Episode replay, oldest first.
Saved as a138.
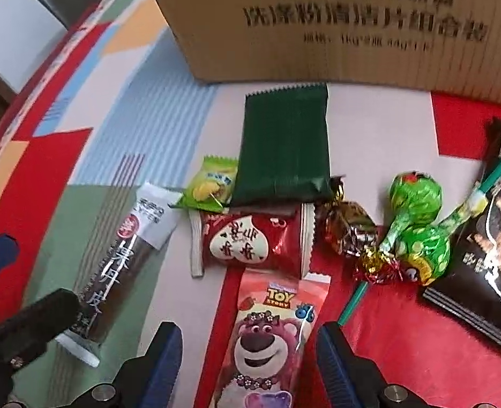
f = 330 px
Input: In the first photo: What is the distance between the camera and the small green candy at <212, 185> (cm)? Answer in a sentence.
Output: I'd estimate 16 centimeters.
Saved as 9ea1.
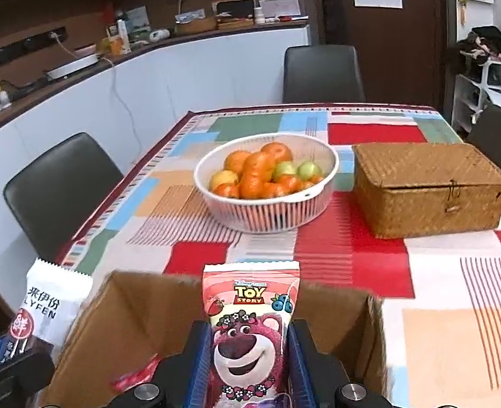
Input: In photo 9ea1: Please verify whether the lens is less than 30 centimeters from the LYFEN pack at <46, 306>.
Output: Yes.
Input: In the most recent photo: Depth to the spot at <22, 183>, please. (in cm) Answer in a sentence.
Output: The depth is 72 centimeters.
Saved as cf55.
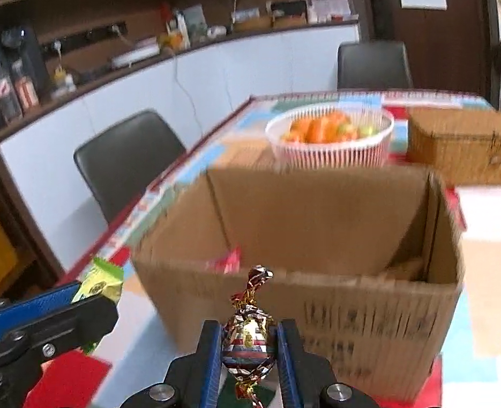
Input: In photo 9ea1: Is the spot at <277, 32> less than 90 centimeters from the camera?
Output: No.
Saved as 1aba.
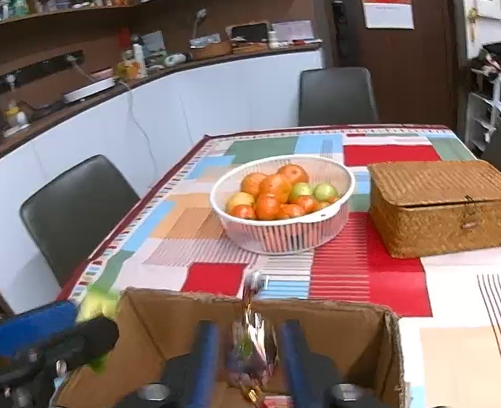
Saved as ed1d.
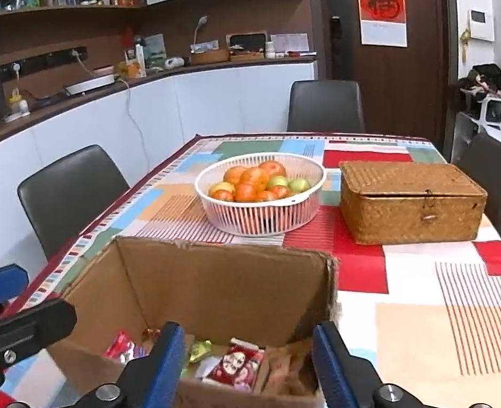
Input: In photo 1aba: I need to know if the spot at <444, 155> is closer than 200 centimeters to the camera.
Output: Yes.
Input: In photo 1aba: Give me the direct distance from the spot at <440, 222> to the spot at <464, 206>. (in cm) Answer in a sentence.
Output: The distance is about 4 centimeters.
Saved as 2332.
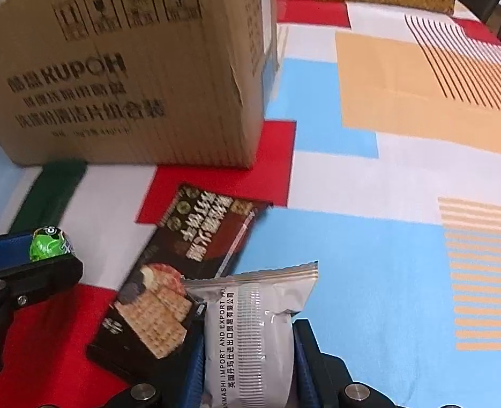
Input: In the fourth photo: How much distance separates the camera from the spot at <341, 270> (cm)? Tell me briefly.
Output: About 46 centimeters.
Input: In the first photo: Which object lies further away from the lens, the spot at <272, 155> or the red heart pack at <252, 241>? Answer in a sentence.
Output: That would be the spot at <272, 155>.
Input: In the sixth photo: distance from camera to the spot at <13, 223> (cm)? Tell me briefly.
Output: Roughly 20 centimeters from the viewpoint.
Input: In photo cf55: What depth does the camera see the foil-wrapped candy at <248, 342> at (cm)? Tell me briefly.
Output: Somewhere near 10 centimeters.
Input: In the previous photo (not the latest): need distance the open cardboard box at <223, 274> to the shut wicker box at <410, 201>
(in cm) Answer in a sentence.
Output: It comes to 33 centimeters.
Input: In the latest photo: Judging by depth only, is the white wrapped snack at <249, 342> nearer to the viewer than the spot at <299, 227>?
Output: Yes.
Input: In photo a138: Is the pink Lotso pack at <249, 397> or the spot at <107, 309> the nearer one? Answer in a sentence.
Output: The pink Lotso pack at <249, 397> is closest.
